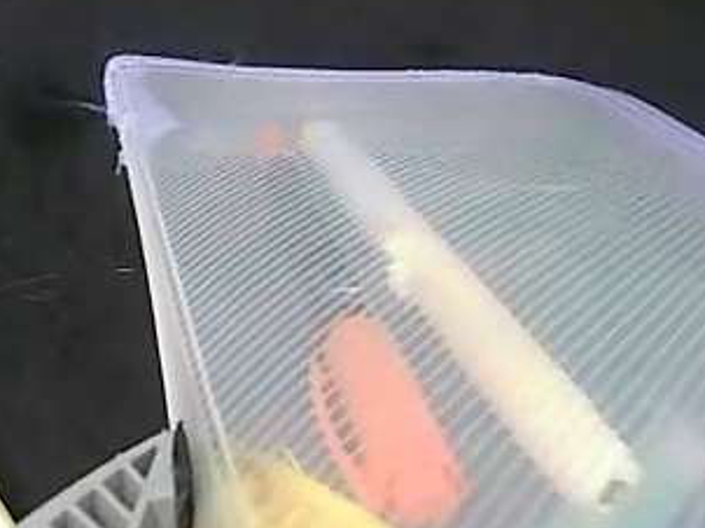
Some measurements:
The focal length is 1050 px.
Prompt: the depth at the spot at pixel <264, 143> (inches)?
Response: Close to 10.5 in.

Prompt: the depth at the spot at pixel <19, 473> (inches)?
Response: Close to 11.0 in.

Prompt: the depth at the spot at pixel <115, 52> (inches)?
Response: Close to 11.6 in.

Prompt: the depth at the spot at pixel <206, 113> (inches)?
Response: Close to 11.0 in.

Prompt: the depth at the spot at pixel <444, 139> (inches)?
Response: Close to 10.9 in.

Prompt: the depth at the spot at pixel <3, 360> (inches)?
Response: Close to 11.1 in.

